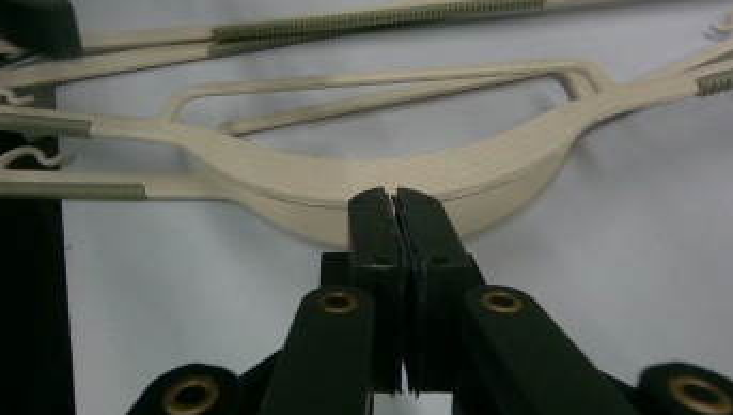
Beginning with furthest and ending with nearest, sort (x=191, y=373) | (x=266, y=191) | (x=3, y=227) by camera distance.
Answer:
1. (x=3, y=227)
2. (x=266, y=191)
3. (x=191, y=373)

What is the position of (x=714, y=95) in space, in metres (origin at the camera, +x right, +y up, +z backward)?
(0.133, 0.043, -0.181)

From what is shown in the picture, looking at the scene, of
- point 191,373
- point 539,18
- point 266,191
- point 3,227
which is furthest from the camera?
point 539,18

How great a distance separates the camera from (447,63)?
0.20 meters

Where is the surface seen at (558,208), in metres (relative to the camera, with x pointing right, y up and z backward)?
(0.066, 0.000, -0.163)

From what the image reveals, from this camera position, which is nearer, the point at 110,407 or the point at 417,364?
the point at 417,364

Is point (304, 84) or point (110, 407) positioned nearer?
point (110, 407)

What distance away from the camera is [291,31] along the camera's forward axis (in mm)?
212

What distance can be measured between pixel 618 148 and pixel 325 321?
149 mm

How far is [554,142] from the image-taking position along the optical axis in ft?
0.48

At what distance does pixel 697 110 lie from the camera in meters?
0.18

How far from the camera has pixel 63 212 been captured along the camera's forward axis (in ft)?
0.58

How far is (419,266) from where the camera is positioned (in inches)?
3.10

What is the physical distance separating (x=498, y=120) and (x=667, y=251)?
0.07m

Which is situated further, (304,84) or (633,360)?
(304,84)

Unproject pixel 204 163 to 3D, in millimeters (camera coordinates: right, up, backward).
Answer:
(-52, 14, -147)

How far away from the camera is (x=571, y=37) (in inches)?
7.92

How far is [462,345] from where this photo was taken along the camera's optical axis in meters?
0.07

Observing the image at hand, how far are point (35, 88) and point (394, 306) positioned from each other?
0.711 ft

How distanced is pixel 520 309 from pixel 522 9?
183mm

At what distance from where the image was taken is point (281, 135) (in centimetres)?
18.8

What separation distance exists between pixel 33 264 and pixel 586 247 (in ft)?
0.65

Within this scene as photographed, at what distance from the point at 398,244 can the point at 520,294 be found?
2.3 cm
